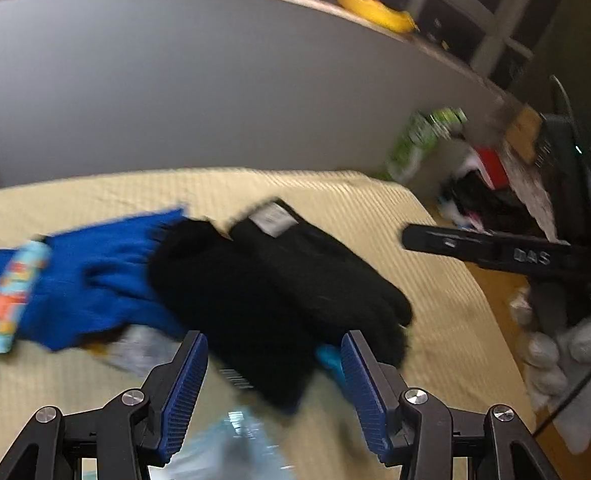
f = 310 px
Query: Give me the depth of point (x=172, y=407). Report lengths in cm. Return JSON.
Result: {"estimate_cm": 7.0}
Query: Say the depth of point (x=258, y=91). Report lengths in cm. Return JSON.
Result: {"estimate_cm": 63.6}
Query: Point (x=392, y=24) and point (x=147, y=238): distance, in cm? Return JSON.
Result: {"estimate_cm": 76.4}
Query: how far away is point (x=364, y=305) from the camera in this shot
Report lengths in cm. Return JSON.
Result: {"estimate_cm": 23.6}
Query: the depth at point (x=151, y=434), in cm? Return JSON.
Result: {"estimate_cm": 6.1}
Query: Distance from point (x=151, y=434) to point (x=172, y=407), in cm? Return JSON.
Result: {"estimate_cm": 1.0}
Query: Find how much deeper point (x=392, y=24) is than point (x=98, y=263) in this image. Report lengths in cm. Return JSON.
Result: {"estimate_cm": 43.3}
